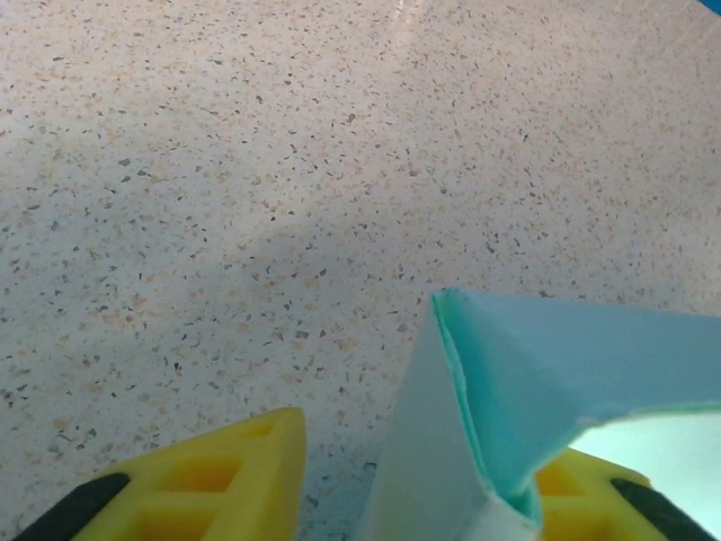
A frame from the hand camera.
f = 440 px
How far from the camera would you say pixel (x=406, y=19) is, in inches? 11.1 inches
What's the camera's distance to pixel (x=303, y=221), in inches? 7.5 inches
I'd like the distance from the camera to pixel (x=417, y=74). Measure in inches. 10.1 inches
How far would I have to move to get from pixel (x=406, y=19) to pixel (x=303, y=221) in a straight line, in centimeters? 17.6 centimeters
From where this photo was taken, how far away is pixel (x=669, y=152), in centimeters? 27.7 centimeters
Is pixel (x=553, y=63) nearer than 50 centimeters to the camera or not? yes
